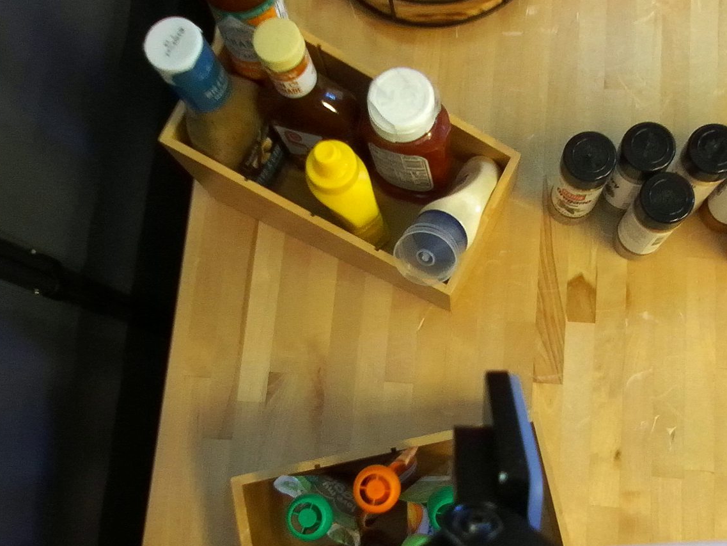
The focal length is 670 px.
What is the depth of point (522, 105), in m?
0.679
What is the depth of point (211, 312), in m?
0.662
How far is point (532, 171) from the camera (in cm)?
66.8
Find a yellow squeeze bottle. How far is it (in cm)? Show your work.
Location: (339, 182)
Edges: (331, 209), (369, 178)
Apparent size = sqrt((369 - 331)^2 + (209 - 178)^2) = 49 px
Physical size ≈ 3.9 cm
Depth = focal length * physical size / apparent size = 670 * 3.9 / 49 = 53.3 cm
